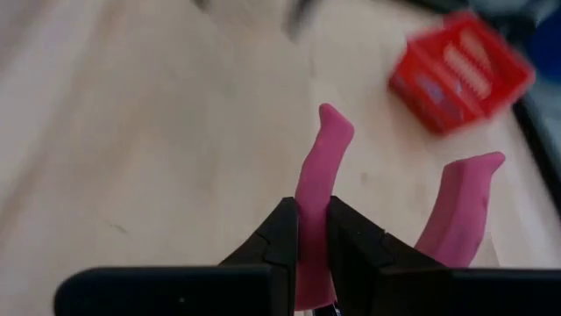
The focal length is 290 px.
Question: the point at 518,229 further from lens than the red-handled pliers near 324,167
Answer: Yep

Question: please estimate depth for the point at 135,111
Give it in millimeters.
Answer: Roughly 212mm from the viewpoint.

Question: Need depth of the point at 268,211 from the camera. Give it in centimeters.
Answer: The depth is 20.9cm.

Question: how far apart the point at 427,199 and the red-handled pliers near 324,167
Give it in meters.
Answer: About 0.204m.

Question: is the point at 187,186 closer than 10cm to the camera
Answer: Nope

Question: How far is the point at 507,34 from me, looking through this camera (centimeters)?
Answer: About 44.0cm.

